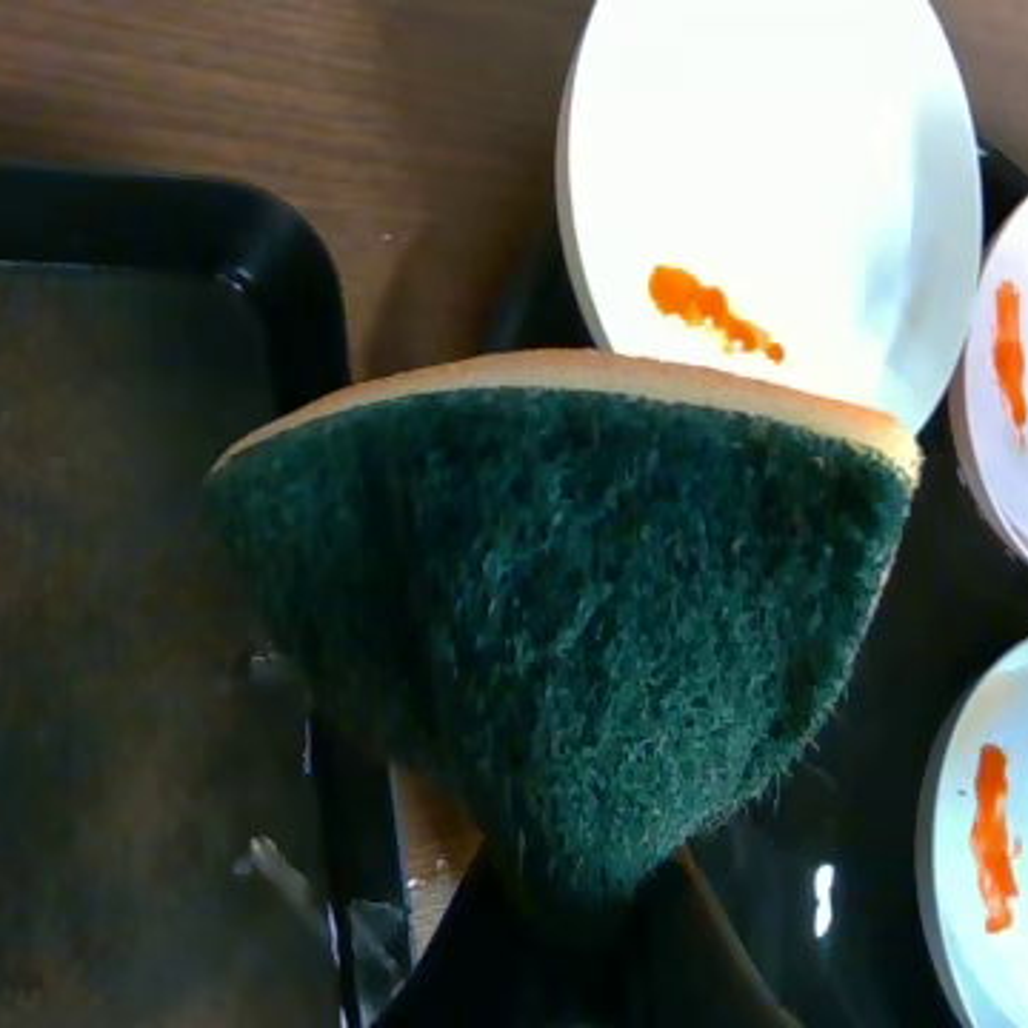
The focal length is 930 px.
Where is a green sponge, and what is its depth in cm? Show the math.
Position in the image: (563, 615)
Opposite edges: (375, 740), (735, 381)
Size in the image = √((735 - 375)² + (740 - 381)²) = 508 px
Real size ≈ 4.1 cm
Depth = focal length × real size / size in the image = 930 × 4.1 / 508 = 7.5 cm
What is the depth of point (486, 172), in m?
0.281
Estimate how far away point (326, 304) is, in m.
0.214
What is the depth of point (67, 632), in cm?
21.3
